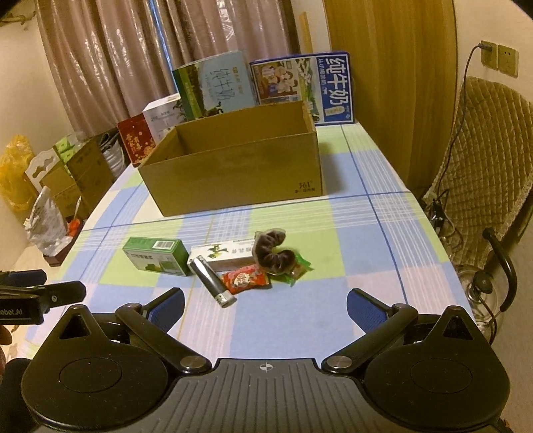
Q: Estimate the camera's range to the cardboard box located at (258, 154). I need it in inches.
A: 15.8 in
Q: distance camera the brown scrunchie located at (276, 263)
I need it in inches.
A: 12.8 in
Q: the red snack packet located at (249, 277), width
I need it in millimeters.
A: 32 mm
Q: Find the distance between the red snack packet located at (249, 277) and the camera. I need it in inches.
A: 13.3 in
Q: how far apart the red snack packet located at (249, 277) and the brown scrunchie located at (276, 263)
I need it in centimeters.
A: 4.5 cm
